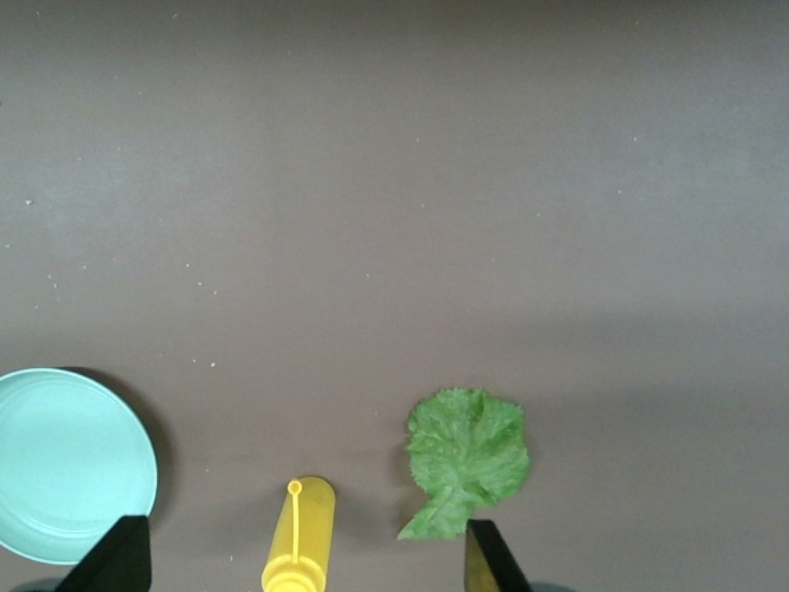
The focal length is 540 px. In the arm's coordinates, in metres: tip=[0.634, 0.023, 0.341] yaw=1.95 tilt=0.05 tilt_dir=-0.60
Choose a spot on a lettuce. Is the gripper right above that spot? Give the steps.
Lettuce: at (466, 448)
Going straight down, the gripper lands at: (347, 347)
Gap right in the image ≈ 0.110 m
Gap up in the image ≈ -0.094 m
Image right, in the arm's axes = (cos(yaw), sin(yaw)) = (cos(1.95), sin(1.95)) = (-0.370, 0.929)
Image up, in the arm's axes = (-sin(yaw), cos(yaw)) = (-0.929, -0.370)
Move = gap right × image right + gap up × image up = 0.110 × (-0.370, 0.929) + (-0.094) × (-0.929, -0.370) = (0.047, 0.137) m
Target = tip + move = (0.634, 0.023) + (0.047, 0.137) = (0.681, 0.160) m
Distance to move = √(0.047² + 0.137²) = 0.145 m
Lined up (within 0.02 m)? 0.145 ≥ 0.02, so no
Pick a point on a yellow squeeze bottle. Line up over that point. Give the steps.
Yellow squeeze bottle: at (293, 577)
Going straight down, the gripper lands at: (347, 347)
Gap right in the image ≈ -0.036 m
Gap up in the image ≈ -0.142 m
Image right, in the arm's axes = (cos(yaw), sin(yaw)) = (cos(1.95), sin(1.95)) = (-0.370, 0.929)
Image up, in the arm's axes = (-sin(yaw), cos(yaw)) = (-0.929, -0.370)
Move = gap right × image right + gap up × image up = -0.036 × (-0.370, 0.929) + (-0.142) × (-0.929, -0.370) = (0.145, 0.019) m
Target = tip + move = (0.634, 0.023) + (0.145, 0.019) = (0.779, 0.042) m
Distance to move = √(0.145² + 0.019²) = 0.146 m
Lined up to begin with (within 0.02 m)? 0.146 ≥ 0.02, so no
